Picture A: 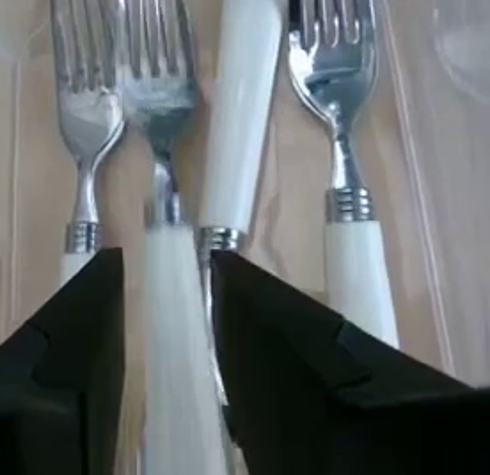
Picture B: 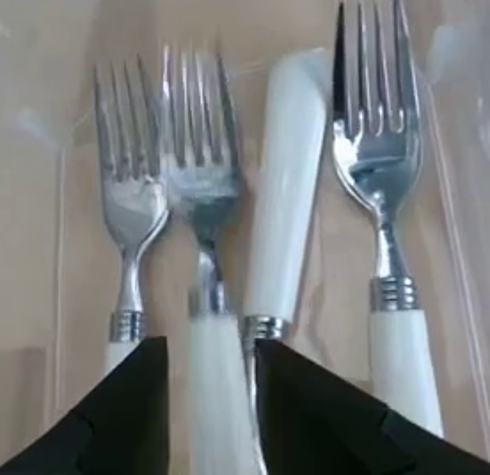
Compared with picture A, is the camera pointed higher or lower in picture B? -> Higher
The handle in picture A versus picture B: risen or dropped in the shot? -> Risen
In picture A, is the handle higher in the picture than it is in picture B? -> Yes
